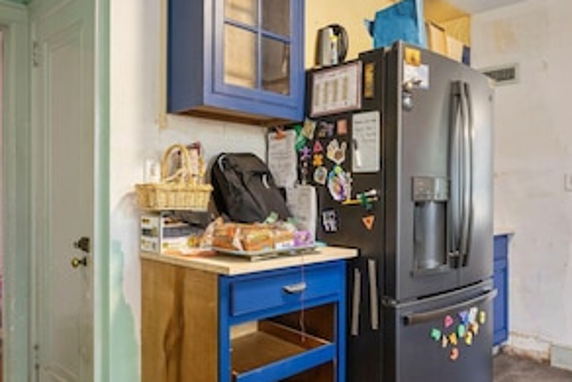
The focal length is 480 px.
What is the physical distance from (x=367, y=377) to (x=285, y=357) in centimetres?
38

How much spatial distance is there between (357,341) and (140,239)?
103cm

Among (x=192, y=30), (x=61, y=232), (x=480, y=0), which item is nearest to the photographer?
(x=192, y=30)

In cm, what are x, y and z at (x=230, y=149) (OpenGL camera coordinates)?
(-25, 20, -238)

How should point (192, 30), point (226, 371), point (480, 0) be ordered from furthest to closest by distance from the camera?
point (480, 0) → point (192, 30) → point (226, 371)

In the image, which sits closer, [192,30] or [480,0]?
[192,30]

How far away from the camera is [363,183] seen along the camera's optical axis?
2.03 m

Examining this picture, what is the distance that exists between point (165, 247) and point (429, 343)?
47.2 inches

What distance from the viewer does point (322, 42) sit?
2.50 meters

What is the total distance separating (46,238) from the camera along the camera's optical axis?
256 centimetres

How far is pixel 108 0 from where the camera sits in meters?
2.05

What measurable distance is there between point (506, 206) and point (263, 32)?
7.03 ft

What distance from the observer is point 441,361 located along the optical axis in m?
2.07

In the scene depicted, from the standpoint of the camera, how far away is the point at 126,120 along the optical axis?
6.81 ft

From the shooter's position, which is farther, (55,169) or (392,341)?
(55,169)

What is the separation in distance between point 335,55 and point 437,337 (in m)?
1.46

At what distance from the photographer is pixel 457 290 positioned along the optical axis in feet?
7.06

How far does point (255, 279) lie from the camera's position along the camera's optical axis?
1.74m

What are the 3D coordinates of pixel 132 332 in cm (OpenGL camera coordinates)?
(-63, -60, -211)

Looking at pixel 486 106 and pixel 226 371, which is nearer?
pixel 226 371

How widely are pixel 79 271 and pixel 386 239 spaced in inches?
54.3

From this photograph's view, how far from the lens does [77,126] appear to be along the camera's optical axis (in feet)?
7.35

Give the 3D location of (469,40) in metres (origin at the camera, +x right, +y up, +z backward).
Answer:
(1.40, 1.13, -3.44)
